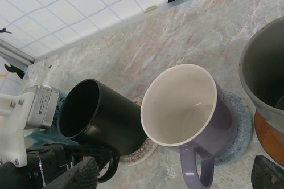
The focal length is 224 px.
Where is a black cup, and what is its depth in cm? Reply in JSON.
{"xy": [102, 120], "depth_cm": 26.3}
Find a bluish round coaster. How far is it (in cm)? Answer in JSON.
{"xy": [243, 123], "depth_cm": 26.3}
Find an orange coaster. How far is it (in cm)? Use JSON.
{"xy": [273, 146], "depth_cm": 23.1}
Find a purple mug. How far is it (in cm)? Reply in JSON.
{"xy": [185, 115], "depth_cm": 29.6}
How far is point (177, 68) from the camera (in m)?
0.24
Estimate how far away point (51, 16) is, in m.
0.58
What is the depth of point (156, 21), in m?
0.46
